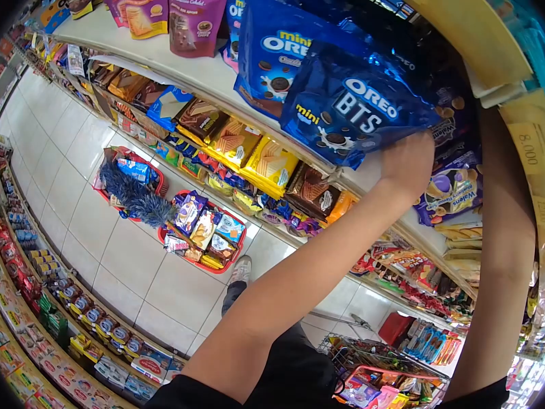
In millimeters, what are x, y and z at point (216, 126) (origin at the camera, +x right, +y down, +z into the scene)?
(-126, -177, 442)

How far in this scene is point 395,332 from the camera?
1.087 m

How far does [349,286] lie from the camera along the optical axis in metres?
1.263

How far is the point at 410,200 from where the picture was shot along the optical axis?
202mm

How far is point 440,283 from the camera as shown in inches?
19.25

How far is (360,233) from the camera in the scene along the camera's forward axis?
0.198m

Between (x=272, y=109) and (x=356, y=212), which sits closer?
(x=356, y=212)

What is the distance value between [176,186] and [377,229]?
3.667 feet

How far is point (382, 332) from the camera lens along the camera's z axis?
1.201 meters

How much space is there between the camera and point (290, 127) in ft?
0.809

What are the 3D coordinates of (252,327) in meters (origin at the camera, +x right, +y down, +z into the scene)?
(-0.020, 0.118, 0.177)

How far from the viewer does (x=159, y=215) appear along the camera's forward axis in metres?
0.784

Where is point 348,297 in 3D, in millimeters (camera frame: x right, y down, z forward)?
(505, 626, 1254)

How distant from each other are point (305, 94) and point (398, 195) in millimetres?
148

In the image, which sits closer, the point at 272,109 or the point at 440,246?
the point at 272,109

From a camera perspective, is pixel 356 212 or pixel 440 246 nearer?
pixel 356 212

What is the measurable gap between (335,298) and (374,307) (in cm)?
33.6

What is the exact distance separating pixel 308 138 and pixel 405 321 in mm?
1525

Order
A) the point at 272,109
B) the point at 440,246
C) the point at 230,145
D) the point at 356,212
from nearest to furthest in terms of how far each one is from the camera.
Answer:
the point at 356,212
the point at 272,109
the point at 440,246
the point at 230,145

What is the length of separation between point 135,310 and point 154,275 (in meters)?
0.314

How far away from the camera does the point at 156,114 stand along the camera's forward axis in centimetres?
41.4

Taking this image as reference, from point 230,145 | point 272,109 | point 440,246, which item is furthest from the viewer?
point 230,145

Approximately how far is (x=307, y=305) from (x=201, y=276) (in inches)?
37.56
